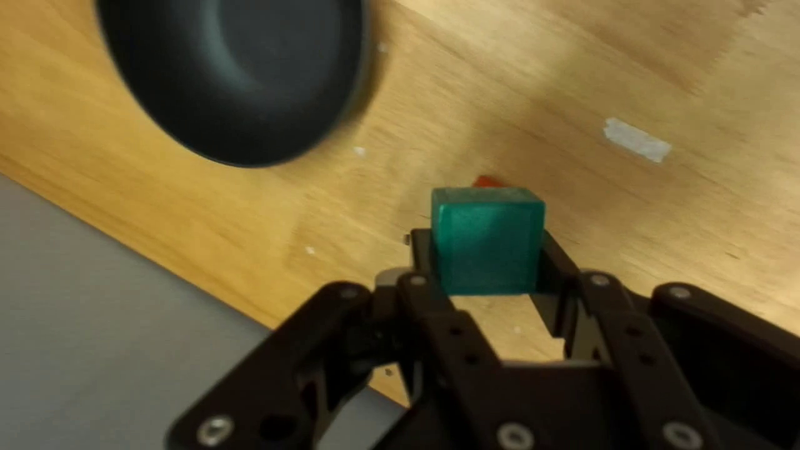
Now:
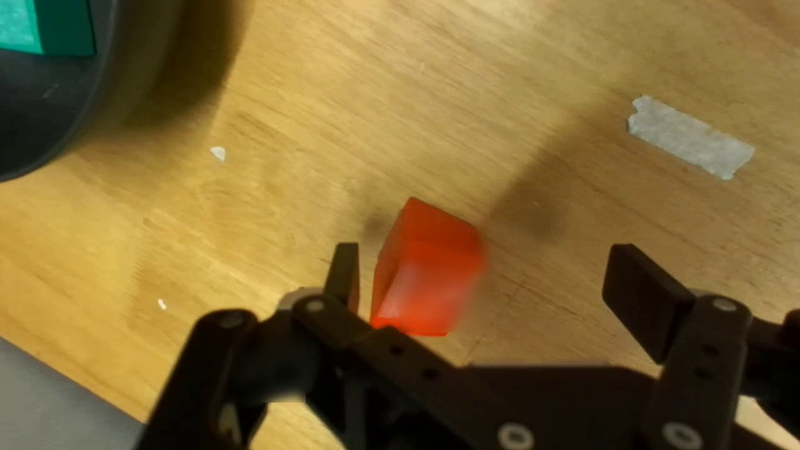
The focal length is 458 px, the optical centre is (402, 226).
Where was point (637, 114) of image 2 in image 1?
[608, 127]
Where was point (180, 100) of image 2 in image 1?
[338, 120]
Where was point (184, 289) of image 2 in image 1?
[326, 238]
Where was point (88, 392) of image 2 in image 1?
[245, 316]
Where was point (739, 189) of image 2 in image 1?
[665, 167]
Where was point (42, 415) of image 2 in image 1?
[221, 328]
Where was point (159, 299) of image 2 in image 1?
[308, 246]
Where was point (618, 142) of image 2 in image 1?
[599, 142]
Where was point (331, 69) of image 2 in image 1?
[435, 102]
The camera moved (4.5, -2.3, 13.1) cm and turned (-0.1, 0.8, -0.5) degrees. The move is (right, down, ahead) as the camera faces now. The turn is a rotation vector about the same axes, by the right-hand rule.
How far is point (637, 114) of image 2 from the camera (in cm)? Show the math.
Match in image 1: (608, 127)
Lens distortion: small
Without the rotation = (608, 127) rotated by (0.1, -0.8, 0.5) degrees = (601, 129)
Disparity in x = 601 - 637 = -36 px
Pixels from centre = 601 - 402 = 199 px
Depth = (focal length × move right - pixels from centre × move ahead) / disparity = (458 × 4.5 - 199 × 13.1) / (-36) = (2061 - 2606.9) / (-36) = -545.9 / (-36) = 15.2 cm
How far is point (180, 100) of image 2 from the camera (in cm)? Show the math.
Match in image 1: (338, 120)
Lens distortion: small
Without the rotation = (338, 120) rotated by (0.1, -0.8, 0.5) degrees = (332, 118)
Disparity in x = 332 - 180 = 152 px
Pixels from centre = 332 - 402 = -70 px
Depth = (focal length × move right - pixels from centre × move ahead) / disparity = (458 × 4.5 - (-70) × 13.1) / 152 = (2061 - (-917)) / 152 = 2978 / 152 = 19.6 cm
